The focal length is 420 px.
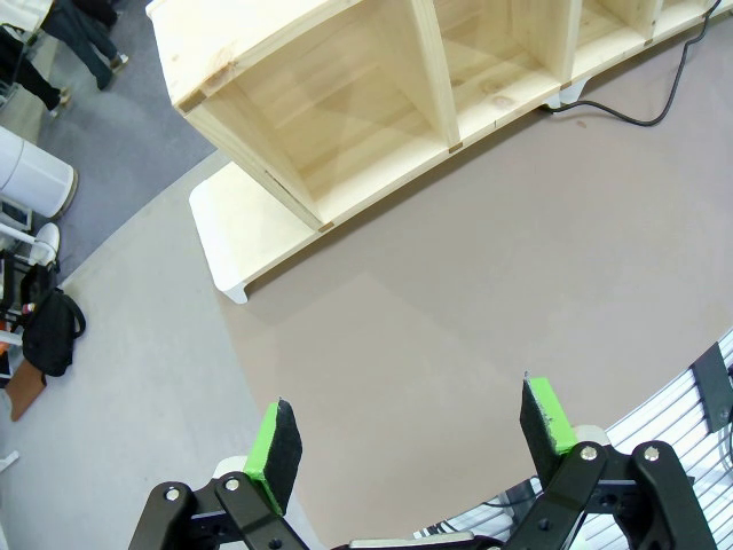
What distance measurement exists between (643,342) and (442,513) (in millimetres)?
329

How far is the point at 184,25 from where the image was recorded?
284 millimetres

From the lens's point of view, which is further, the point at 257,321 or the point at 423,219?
the point at 257,321

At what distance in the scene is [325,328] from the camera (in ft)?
1.837

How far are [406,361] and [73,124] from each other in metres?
3.092

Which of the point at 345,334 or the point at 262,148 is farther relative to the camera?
the point at 345,334

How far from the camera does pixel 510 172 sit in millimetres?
533

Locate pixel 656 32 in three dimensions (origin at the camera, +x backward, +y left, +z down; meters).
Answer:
(-0.437, -0.443, -0.379)

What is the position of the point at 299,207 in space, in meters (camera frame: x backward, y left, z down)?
(-0.448, 0.073, -0.080)

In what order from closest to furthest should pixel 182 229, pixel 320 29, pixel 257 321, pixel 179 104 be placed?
pixel 179 104
pixel 320 29
pixel 257 321
pixel 182 229

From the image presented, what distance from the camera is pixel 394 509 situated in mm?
475

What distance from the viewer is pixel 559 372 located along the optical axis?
45.7 cm

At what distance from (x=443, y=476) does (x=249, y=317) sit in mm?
352

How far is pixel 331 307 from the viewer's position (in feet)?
1.848

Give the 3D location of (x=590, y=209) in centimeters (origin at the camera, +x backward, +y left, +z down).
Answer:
(-48.9, -29.6, -9.5)

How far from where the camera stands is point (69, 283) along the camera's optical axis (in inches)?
76.04

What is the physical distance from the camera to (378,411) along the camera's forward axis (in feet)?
1.679

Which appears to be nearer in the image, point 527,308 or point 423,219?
point 527,308

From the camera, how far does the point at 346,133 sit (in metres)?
0.537

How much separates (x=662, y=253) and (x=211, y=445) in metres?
1.566

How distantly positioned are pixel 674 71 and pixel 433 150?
46.3 centimetres

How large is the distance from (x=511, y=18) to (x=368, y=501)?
674 mm

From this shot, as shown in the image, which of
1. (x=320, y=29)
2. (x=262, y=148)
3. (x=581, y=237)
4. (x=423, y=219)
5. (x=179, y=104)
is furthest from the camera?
(x=423, y=219)
